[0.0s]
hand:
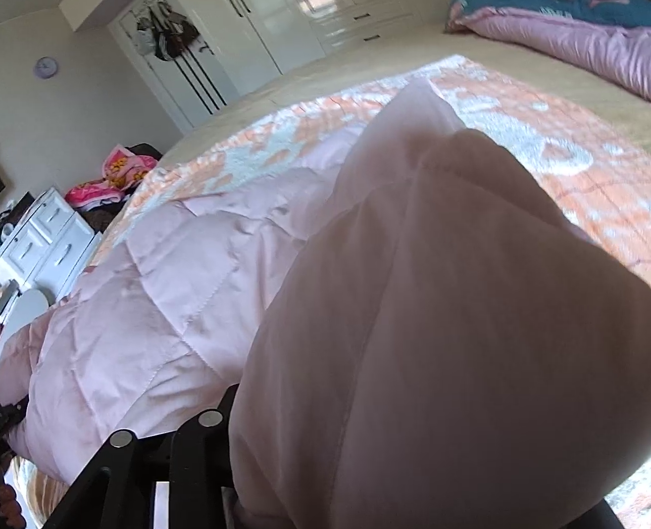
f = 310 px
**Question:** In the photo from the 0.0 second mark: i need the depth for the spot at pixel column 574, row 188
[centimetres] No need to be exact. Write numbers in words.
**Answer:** eighteen centimetres

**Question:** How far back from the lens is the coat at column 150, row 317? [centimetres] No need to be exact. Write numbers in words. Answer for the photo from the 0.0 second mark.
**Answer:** fourteen centimetres

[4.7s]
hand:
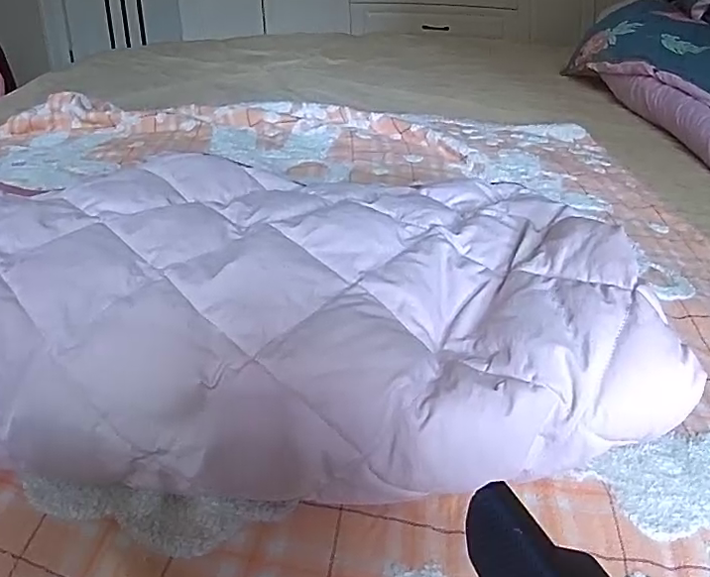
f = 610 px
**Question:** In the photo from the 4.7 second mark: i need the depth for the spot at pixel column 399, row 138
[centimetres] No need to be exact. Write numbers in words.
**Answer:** eighty-four centimetres

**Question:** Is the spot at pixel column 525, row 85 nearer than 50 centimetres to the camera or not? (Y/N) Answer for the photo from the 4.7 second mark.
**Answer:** N

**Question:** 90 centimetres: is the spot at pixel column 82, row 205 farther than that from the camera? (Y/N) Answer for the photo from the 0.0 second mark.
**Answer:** Y

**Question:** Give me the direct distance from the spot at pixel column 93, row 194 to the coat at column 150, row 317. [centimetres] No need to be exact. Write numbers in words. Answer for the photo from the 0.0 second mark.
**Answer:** one hundred ninety-four centimetres

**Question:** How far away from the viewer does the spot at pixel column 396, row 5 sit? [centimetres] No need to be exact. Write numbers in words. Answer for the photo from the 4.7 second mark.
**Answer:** two hundred sixty-three centimetres

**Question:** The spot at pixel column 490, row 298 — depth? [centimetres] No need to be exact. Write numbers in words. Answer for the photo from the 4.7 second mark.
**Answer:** thirty-two centimetres

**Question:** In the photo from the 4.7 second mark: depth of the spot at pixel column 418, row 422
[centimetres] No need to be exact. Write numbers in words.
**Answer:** twenty-five centimetres

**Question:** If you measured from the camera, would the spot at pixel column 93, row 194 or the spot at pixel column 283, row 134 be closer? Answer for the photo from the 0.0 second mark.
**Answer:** the spot at pixel column 283, row 134

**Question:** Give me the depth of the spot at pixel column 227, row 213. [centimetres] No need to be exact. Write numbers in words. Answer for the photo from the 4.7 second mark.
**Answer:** thirty-eight centimetres

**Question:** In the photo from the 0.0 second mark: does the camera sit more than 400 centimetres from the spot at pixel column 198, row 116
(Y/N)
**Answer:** N

